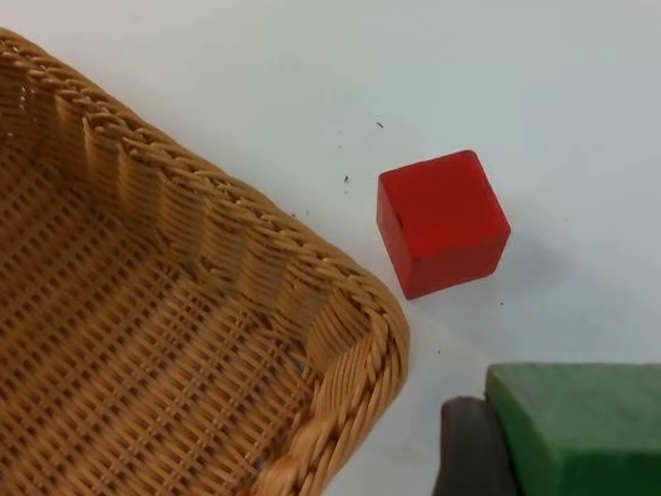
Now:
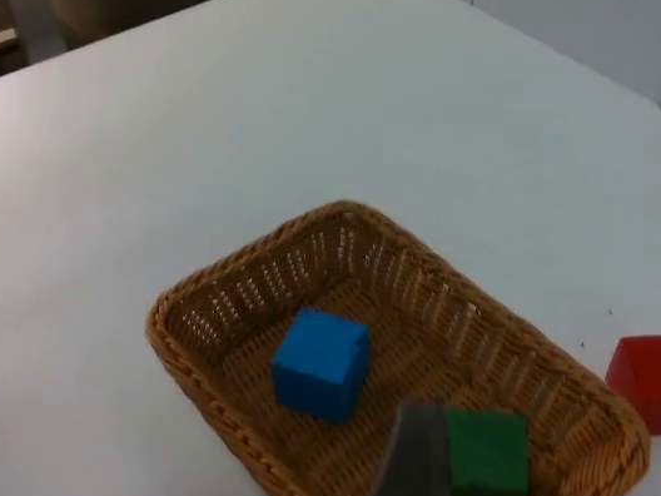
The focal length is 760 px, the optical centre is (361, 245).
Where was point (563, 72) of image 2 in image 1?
out of view
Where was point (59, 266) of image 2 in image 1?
out of view
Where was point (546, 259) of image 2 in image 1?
[295, 62]
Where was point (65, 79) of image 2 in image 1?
out of view
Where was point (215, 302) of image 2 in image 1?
out of view
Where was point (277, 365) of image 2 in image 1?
out of view
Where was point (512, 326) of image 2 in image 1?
[217, 192]
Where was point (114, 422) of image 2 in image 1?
out of view
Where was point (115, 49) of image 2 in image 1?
out of view
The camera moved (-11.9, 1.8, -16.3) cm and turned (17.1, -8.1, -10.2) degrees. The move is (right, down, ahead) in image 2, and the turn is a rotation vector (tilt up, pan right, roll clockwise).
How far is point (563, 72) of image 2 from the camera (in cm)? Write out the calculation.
Match in image 1: out of view, so can't triangulate
Depth by eye ≈ 83.2 cm
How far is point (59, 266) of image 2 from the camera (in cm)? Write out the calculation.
Match in image 1: out of view, so can't triangulate
Depth by eye ≈ 63.1 cm
